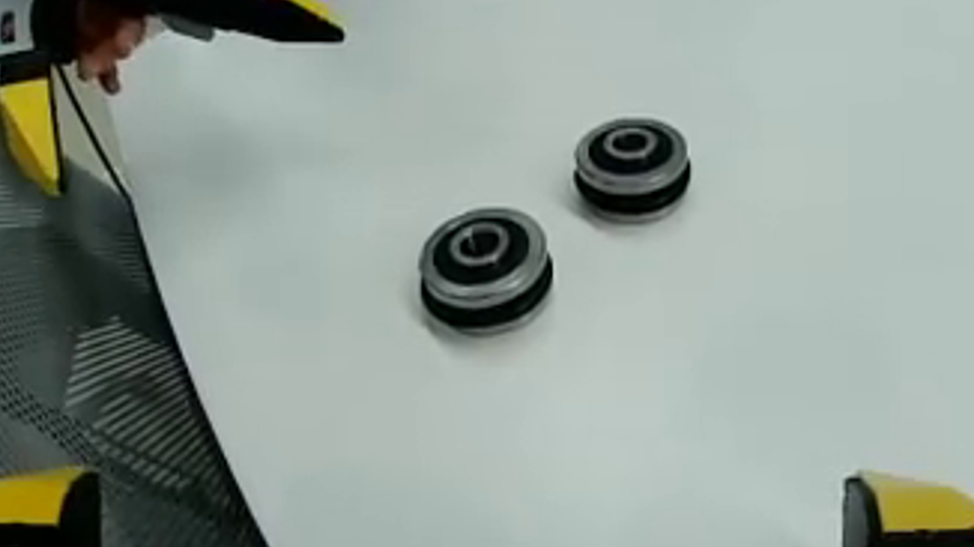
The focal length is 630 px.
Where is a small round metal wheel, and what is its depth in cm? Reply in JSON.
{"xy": [488, 273], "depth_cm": 19.2}
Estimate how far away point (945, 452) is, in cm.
11.8
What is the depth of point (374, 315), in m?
0.215
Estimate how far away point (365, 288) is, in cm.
22.7
